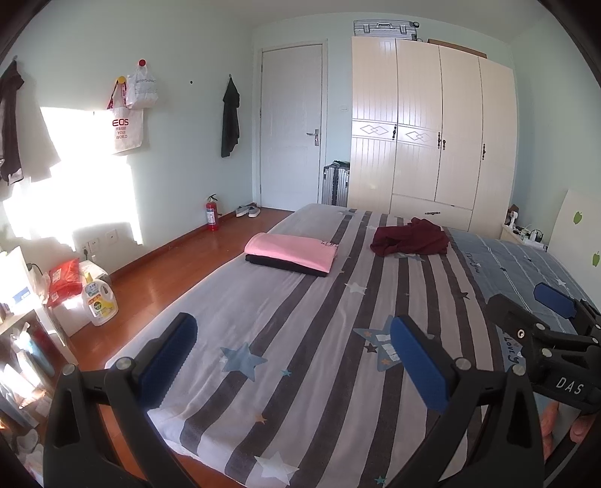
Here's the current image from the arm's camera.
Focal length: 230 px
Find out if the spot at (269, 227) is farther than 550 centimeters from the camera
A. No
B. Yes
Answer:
A
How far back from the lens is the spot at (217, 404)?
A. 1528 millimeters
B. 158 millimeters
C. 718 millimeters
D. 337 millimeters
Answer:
D
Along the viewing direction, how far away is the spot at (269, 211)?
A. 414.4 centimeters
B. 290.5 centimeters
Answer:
B
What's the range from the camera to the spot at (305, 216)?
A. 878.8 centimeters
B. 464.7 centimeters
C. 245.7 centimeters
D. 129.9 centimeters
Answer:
D
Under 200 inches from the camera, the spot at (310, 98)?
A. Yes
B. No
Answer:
A
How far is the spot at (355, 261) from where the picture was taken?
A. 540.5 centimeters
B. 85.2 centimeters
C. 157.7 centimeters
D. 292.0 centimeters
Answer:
B
